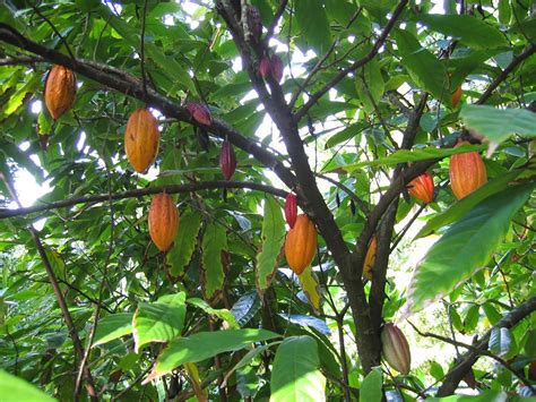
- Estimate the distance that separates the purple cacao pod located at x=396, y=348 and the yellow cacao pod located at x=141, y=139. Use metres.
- My estimate is 0.87m.
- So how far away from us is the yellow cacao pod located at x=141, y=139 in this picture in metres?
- Depth: 2.18m.
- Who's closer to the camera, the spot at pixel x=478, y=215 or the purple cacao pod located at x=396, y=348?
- Pretty sure it's the spot at pixel x=478, y=215.
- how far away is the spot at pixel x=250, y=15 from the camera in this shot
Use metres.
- Estimated at 2.03m.
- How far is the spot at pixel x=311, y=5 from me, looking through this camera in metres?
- Close to 2.08m.
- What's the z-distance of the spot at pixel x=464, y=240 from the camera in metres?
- Its depth is about 1.42m.
